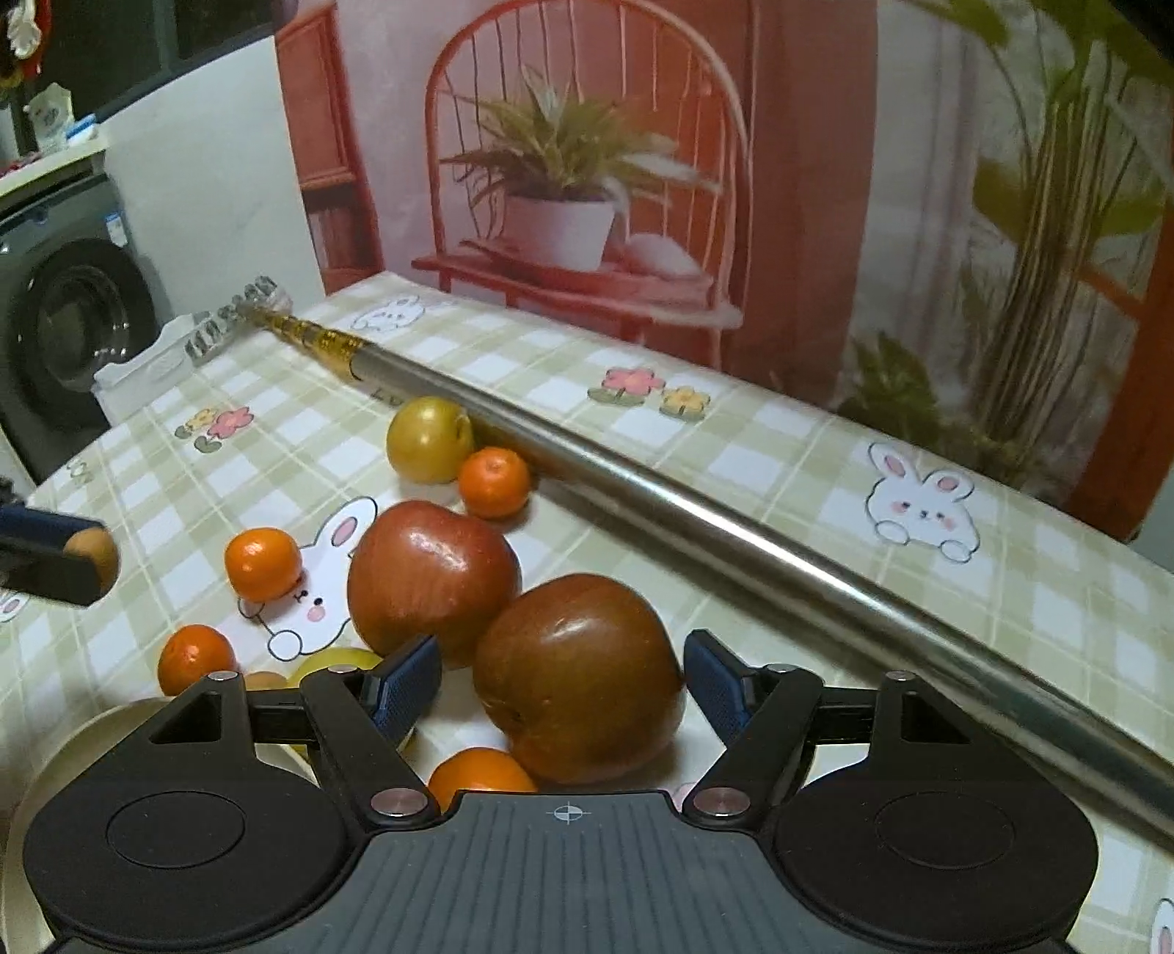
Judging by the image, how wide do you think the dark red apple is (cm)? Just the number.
5.8
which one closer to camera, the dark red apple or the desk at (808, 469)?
dark red apple
